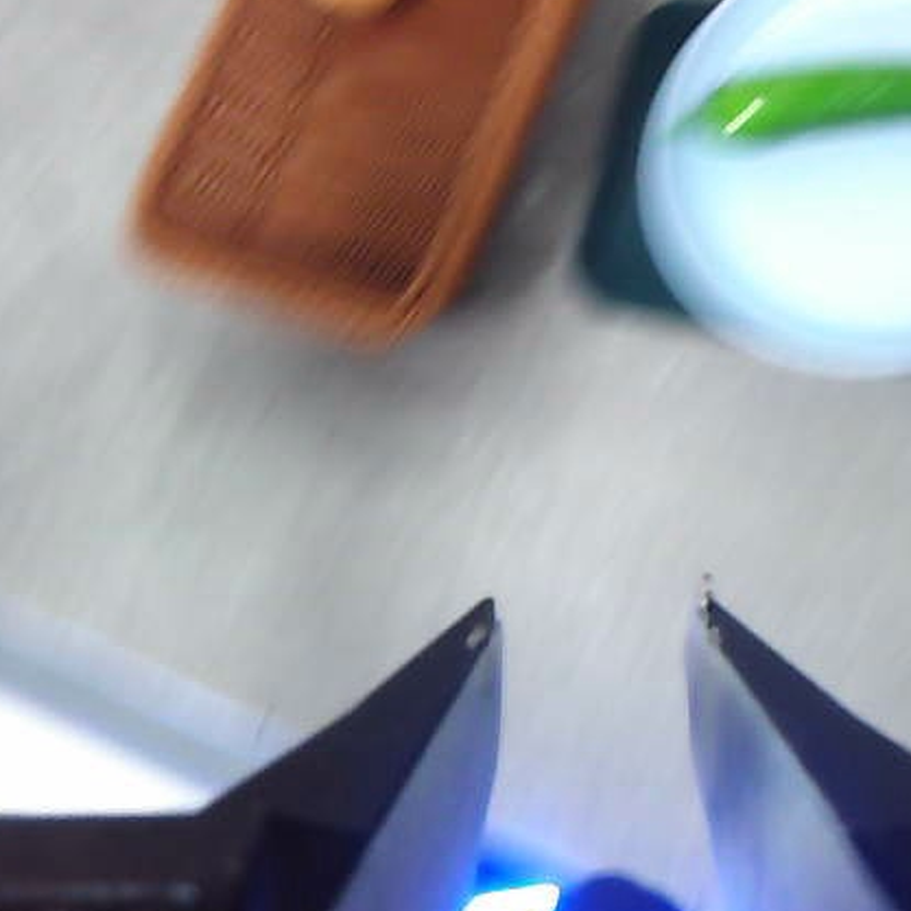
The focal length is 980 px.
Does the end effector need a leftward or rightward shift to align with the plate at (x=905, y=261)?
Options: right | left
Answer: right
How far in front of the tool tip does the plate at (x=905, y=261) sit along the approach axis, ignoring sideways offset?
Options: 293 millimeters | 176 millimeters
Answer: 293 millimeters
